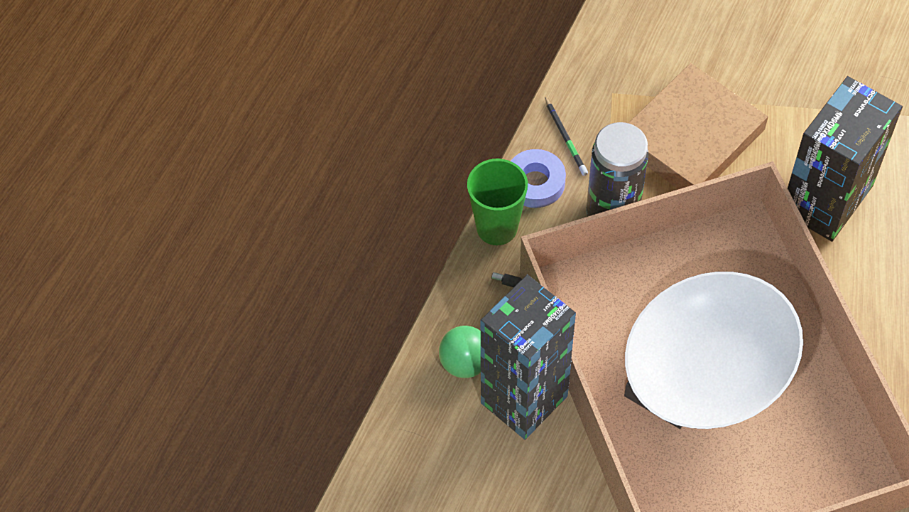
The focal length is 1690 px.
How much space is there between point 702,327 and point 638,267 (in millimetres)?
123

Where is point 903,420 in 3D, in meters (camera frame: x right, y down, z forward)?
(0.461, 0.169, 1.735)

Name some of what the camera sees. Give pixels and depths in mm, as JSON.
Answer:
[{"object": "bowl", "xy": [714, 350], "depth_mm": 1806}, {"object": "box", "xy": [841, 156], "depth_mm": 1795}]

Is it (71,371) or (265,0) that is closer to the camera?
(71,371)

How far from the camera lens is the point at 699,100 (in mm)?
1993

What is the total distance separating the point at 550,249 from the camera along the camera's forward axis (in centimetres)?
188.7

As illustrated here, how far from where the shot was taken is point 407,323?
8.939ft

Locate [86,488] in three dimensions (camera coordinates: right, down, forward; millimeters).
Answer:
(-563, 355, 2592)

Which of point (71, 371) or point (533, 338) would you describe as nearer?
point (533, 338)

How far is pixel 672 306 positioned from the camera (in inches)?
72.13

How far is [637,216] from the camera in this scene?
1.888 metres

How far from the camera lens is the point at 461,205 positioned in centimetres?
283.4

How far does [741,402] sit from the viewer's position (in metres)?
1.758

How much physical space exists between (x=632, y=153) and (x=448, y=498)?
0.418 metres

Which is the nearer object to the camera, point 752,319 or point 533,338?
point 533,338

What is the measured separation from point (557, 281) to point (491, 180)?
135mm

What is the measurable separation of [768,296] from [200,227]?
127.9 cm

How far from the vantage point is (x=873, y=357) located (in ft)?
5.812
